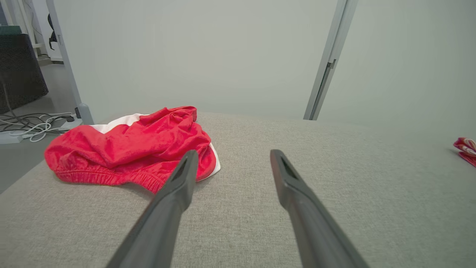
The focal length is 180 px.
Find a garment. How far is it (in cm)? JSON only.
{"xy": [123, 152], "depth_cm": 24.7}
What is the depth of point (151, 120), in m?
0.363
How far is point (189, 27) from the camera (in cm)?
64.1
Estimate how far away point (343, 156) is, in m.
0.338
